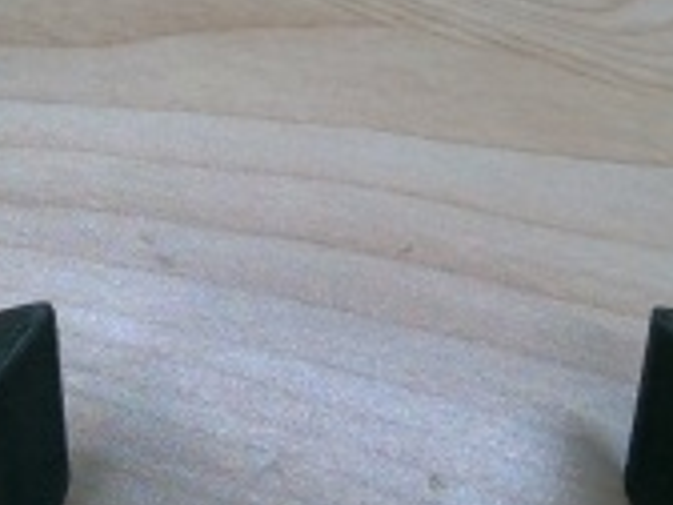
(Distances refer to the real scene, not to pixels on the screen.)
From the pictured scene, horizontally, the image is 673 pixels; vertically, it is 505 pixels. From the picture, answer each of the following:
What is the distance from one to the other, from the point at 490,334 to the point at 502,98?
0.042 metres

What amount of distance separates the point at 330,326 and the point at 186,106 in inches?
1.71

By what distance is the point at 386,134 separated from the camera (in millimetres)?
134

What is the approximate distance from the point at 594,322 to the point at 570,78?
44 mm

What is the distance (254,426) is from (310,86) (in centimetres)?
5.7

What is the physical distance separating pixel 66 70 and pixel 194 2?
25mm

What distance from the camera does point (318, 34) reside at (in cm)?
14.5

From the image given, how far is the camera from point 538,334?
0.117m

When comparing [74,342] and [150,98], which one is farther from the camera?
[150,98]

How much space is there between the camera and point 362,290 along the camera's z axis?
4.66 inches

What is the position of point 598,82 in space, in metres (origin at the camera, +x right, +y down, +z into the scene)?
(0.041, -0.026, 0.143)

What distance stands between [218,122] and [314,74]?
0.018m

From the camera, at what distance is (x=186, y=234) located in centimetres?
12.2

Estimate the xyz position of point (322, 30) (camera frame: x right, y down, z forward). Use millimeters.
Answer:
(-3, -36, 145)

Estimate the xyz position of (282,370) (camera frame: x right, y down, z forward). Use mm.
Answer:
(-7, 15, 111)

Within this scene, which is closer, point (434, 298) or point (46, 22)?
point (434, 298)

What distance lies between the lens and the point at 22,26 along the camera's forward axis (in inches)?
5.57

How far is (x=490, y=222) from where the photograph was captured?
0.414 ft

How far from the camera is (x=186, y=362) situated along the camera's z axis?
0.111 metres

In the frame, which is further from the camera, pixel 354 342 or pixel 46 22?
pixel 46 22

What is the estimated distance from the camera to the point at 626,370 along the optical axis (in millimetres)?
115
